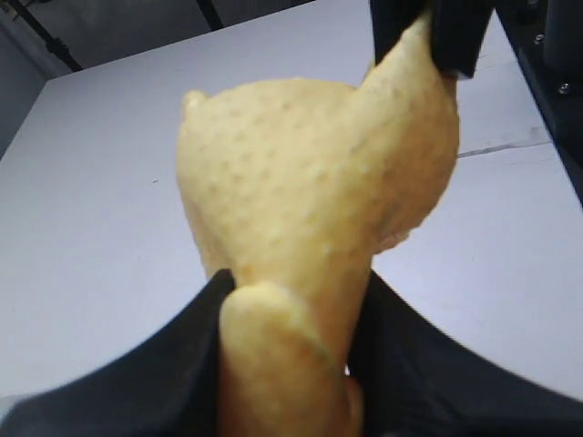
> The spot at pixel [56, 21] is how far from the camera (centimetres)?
254.2cm.
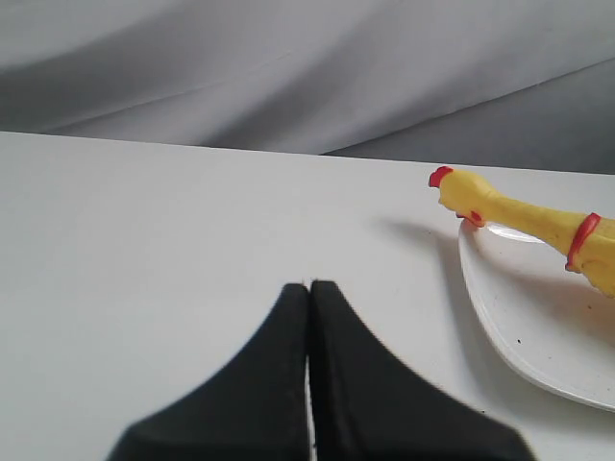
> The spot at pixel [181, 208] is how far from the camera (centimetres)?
52.9cm.
